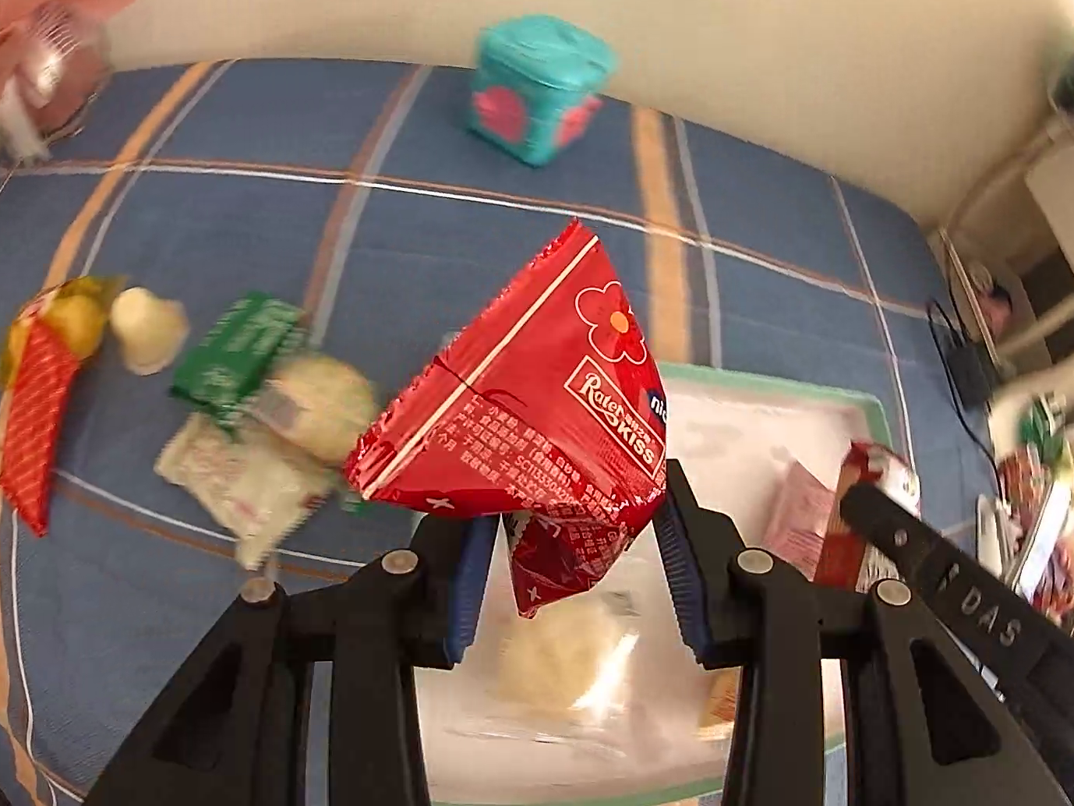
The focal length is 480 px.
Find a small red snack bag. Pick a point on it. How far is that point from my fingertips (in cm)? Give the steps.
Where the fingertips would meet: pixel (570, 475), depth: about 13.1 cm
Small red snack bag: pixel (535, 421), depth: about 8.4 cm
Forward = object depth - fingertip depth = 8.4 - 13.1 = -4.7 cm
Right of the fingertips: about -0.6 cm
Down from the fingertips: about -2.2 cm
Straight-line distance = sqrt(forward^2 + right^2 + down^2) = sqrt((-4.7)^2 + (-0.6)^2 + (-2.2)^2) = 5.2 cm
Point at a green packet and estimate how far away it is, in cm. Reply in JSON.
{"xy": [259, 330], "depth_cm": 19.6}
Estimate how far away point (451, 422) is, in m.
0.079
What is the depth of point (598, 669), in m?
0.161
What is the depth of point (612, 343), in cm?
9.9
